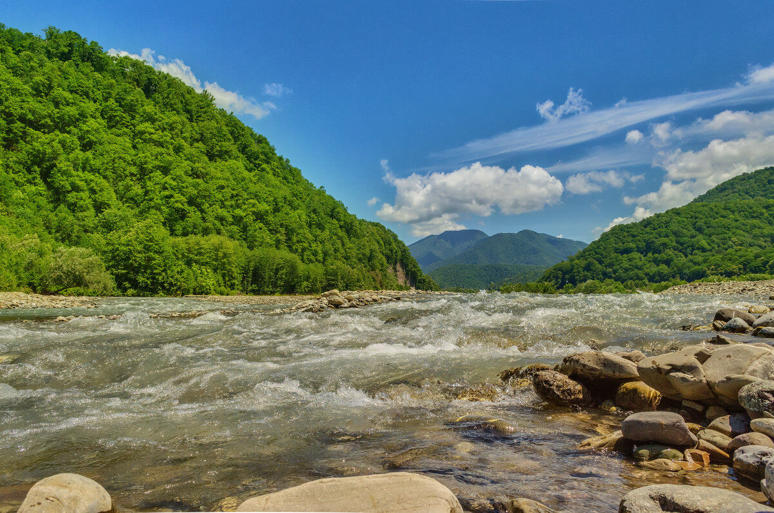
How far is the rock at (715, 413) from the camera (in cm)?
486.3
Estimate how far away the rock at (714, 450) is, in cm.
379.3
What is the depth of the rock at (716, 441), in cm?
401.2
